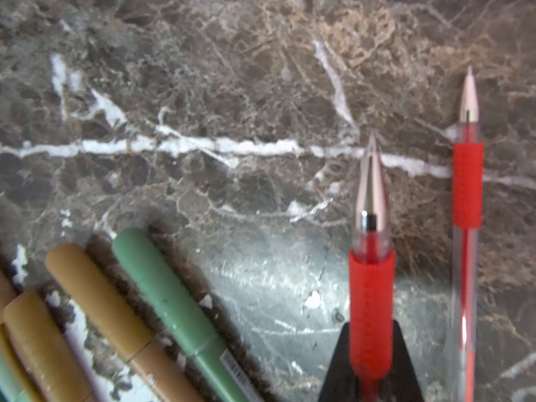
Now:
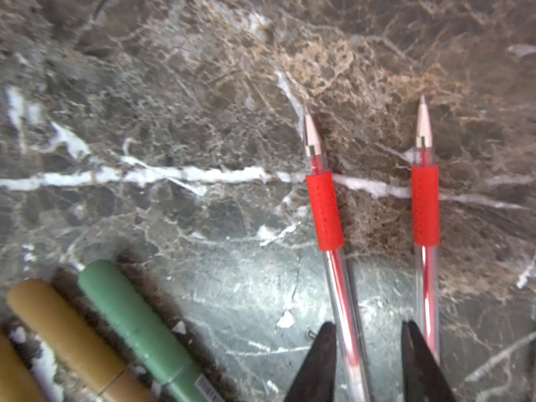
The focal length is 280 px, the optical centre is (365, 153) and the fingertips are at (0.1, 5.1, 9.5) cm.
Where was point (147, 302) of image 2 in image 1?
[176, 274]
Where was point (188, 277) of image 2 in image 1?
[217, 250]
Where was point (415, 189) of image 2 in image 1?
[457, 167]
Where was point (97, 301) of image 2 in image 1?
[128, 269]
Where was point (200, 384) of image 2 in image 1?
[225, 359]
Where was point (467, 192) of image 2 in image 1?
[512, 174]
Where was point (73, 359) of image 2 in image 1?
[104, 325]
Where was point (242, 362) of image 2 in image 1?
[267, 340]
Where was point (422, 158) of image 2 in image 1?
[465, 134]
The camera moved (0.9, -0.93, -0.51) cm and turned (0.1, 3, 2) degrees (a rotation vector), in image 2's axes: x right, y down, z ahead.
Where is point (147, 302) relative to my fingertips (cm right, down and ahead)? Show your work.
In image 1: (176, 274)
Lens distortion: small, but non-square pixels can throw off triangulation
Depth ≈ 12.9 cm
Right of the camera ≈ -10.1 cm
Down from the camera ≈ 6.4 cm
Offset = (right, down, depth) - fingertips = (-10.1, 6.4, 12.9) - (0.1, 5.1, 9.5) = (-10.2, 1.3, 3.4) cm
If I closed now, would that point be between the fingertips? no
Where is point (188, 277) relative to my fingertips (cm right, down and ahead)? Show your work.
In image 1: (217, 250)
Lens distortion: small, but non-square pixels can throw off triangulation
Depth ≈ 12.9 cm
Right of the camera ≈ -8.2 cm
Down from the camera ≈ 5.3 cm
Offset = (right, down, depth) - fingertips = (-8.2, 5.3, 12.9) - (0.1, 5.1, 9.5) = (-8.3, 0.2, 3.4) cm
If I closed now, would that point be between the fingertips? no
